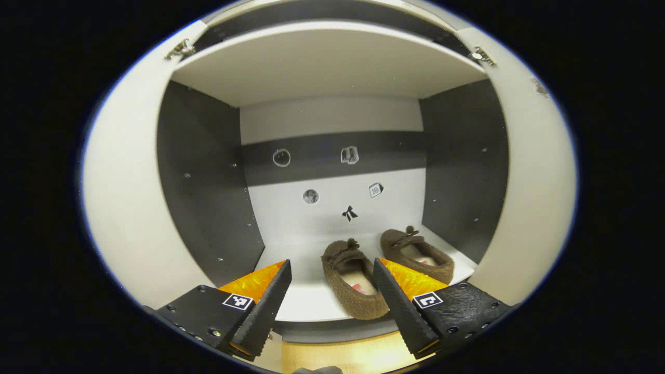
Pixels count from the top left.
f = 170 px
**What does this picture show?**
A fisheye view of a gripper with black and orange fingers reaching towards a pair of brown slippers in an open cabinet with small stickers or decorations on its back wall.

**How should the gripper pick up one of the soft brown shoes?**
Grip it gently by the side or rim of the opening so the soft material isn't crushed.

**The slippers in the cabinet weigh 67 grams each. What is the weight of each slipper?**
67 grams

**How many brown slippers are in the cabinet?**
Two

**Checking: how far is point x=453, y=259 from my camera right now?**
I'd say 28.7 cm.

